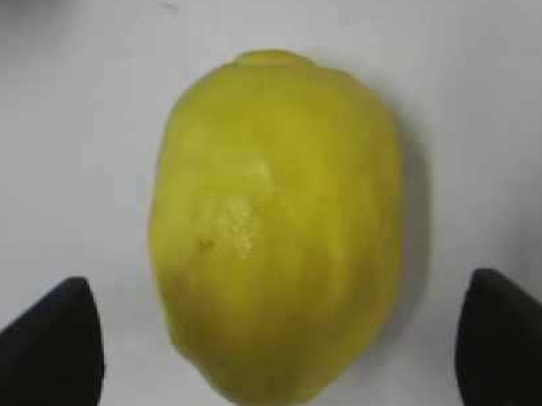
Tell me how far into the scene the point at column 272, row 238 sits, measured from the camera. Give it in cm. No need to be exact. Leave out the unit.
14
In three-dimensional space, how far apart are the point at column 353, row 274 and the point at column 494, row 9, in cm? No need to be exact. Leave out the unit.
9
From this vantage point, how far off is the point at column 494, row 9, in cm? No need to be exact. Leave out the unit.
18
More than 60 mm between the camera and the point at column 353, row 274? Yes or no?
yes
